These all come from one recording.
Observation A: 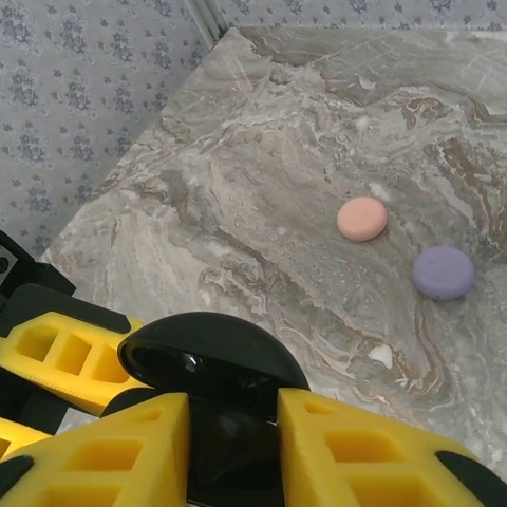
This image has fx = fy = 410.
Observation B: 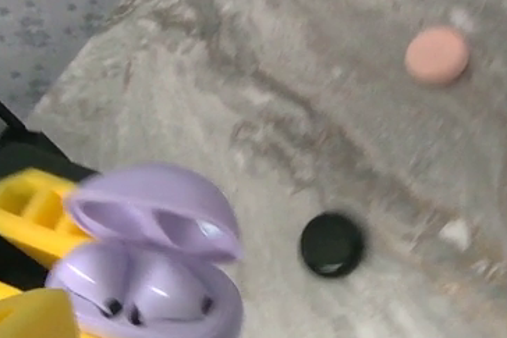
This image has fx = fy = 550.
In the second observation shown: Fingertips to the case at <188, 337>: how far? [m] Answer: About 0.04 metres.
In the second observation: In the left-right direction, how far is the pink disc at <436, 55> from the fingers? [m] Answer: 0.12 metres right.
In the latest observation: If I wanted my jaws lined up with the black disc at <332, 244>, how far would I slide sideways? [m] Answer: 0.03 metres right.
